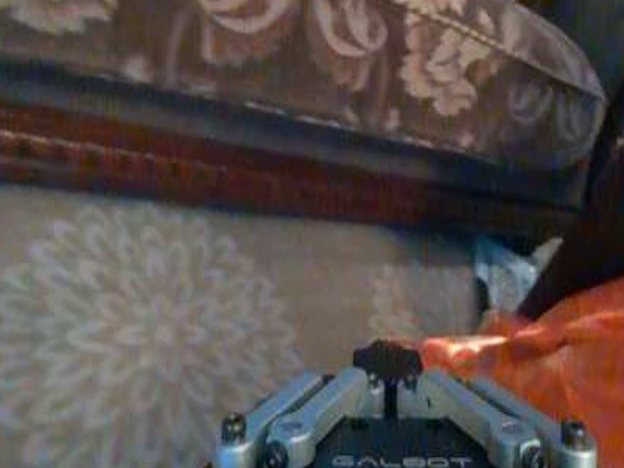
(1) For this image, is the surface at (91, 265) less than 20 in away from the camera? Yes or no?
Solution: no
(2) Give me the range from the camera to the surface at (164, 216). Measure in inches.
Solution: 35.6 in
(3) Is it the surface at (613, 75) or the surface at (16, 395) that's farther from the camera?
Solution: the surface at (613, 75)
